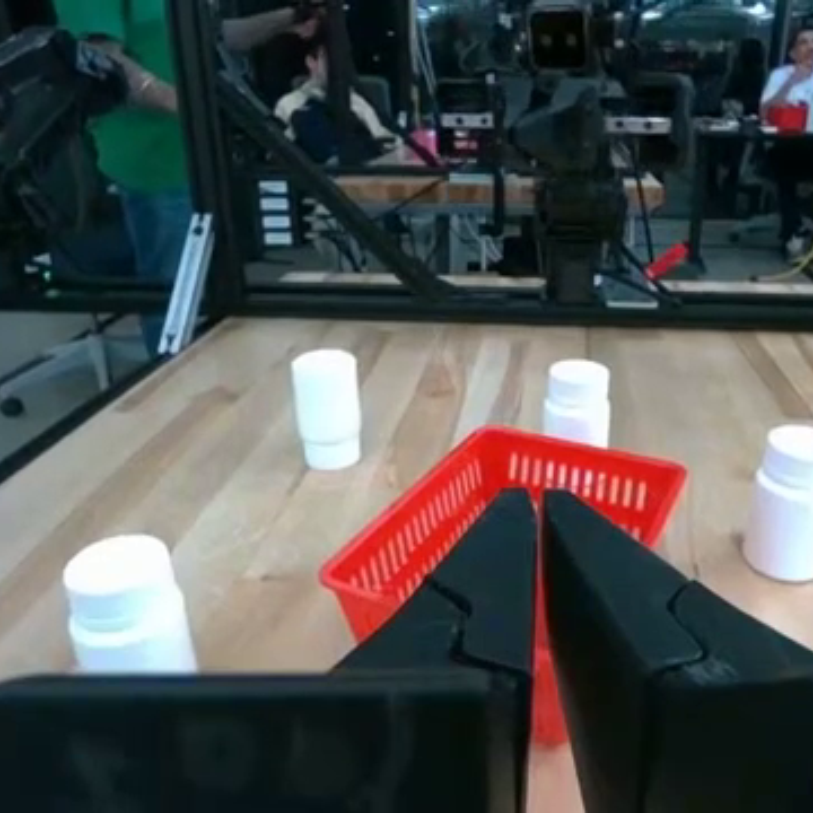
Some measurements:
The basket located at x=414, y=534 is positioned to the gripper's left.
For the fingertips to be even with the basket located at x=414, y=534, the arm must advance 19.0 centimetres.
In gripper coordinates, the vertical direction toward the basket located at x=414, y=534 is down.
